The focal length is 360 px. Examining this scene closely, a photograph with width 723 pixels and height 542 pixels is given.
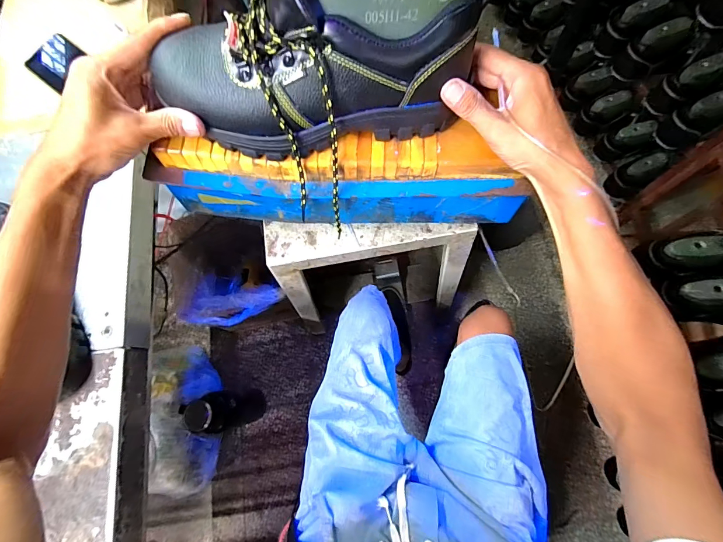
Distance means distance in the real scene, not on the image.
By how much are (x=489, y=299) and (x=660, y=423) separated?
2.807 feet

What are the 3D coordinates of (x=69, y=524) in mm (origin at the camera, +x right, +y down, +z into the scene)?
(-305, 264, 374)

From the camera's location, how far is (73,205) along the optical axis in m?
0.301

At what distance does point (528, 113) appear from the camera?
0.985 ft

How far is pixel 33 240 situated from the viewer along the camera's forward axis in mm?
280

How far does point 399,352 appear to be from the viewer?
0.672 metres

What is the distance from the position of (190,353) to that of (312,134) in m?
0.965

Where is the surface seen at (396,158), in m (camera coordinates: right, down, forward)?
(0.034, -0.110, 0.352)

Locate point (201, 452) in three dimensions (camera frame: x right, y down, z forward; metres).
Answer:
(-0.416, 0.471, 0.929)

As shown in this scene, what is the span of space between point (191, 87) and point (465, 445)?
559mm

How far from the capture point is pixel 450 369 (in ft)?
2.029

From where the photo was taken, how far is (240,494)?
101.0 cm

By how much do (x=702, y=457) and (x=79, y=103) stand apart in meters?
0.544

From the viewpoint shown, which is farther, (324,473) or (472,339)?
(472,339)

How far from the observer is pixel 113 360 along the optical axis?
16.76 inches

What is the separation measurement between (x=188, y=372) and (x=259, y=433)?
27.3 cm

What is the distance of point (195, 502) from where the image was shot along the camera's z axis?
0.990 m

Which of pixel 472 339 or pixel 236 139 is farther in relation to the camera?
pixel 472 339

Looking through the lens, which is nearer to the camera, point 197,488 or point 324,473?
point 324,473

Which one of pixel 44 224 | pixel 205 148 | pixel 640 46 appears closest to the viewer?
pixel 44 224

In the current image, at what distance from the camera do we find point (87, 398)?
414 millimetres

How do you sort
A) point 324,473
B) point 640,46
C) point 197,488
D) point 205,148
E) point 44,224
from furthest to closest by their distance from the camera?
point 197,488 → point 640,46 → point 324,473 → point 205,148 → point 44,224

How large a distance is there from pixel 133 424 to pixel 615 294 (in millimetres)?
522
